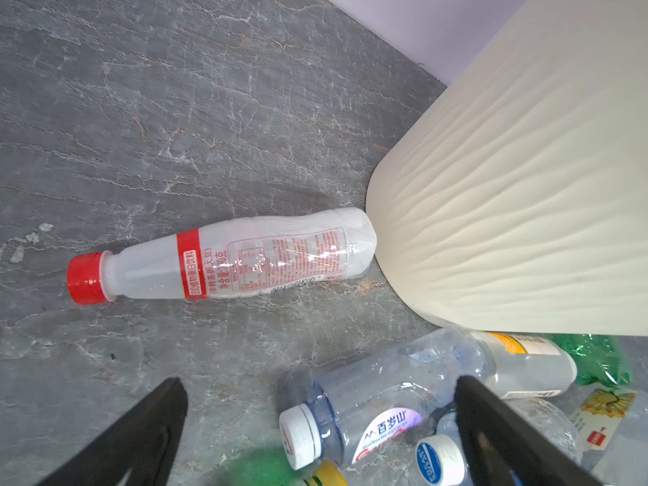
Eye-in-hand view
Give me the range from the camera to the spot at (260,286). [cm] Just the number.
18.9
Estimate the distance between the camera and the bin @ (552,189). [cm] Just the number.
14.5
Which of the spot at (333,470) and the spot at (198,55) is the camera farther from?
spot at (198,55)
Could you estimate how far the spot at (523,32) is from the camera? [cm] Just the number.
16.0
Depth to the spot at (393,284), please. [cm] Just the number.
28.5
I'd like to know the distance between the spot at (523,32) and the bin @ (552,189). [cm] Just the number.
8.9
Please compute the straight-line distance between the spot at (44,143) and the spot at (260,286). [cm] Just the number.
18.7
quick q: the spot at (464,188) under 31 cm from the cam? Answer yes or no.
yes
